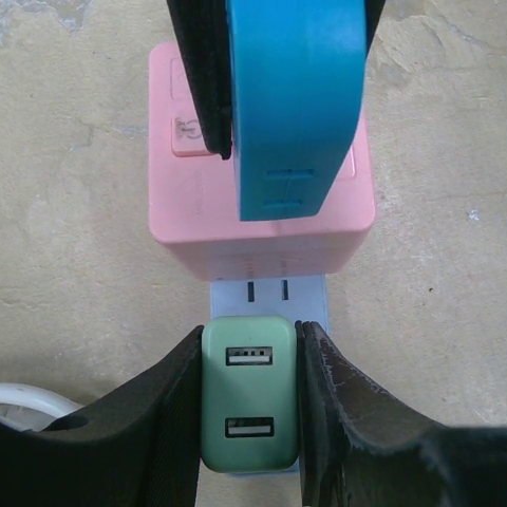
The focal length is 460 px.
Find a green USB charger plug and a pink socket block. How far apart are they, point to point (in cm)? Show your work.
Green USB charger plug: pixel (248, 417), depth ≈ 11.7 cm
Pink socket block: pixel (229, 248), depth ≈ 12.3 cm
Offset in the image plane ≈ 4.4 cm
Depth offset = 12.3 - 11.7 = 0.6 cm
Total distance = sqrt(offset in the image plane^2 + depth offset^2) = sqrt(4.4^2 + 0.6^2) = 4.4 cm
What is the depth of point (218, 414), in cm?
11.7
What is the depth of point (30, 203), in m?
0.21
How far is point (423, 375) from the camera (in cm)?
19.0
